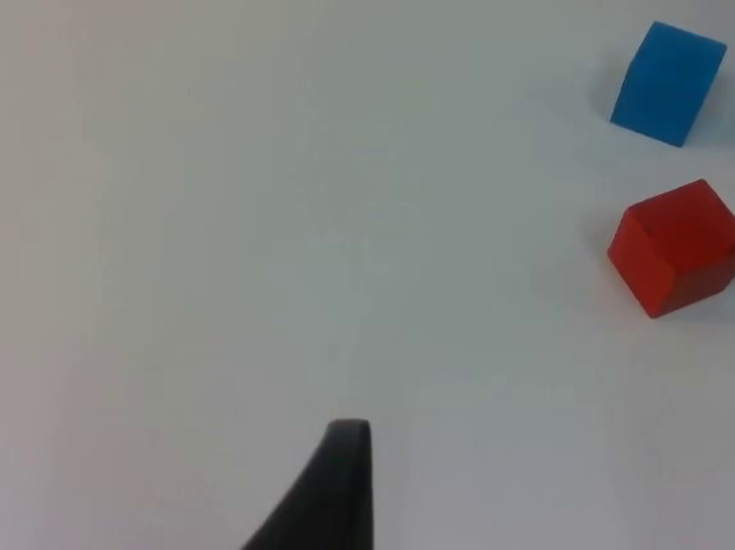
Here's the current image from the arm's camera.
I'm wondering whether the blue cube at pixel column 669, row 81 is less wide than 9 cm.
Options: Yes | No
Yes
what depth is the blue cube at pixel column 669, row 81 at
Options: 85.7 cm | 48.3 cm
48.3 cm
